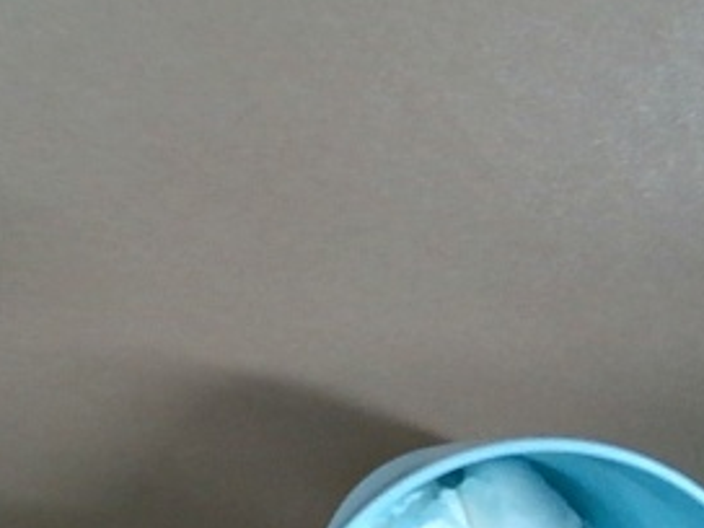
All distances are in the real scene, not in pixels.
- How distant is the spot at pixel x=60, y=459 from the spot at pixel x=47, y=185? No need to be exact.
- It comes to 58 mm.
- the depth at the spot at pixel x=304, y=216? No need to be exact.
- Looks like 214 mm.
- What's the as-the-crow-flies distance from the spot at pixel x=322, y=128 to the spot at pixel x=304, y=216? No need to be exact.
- Estimated: 19 mm.
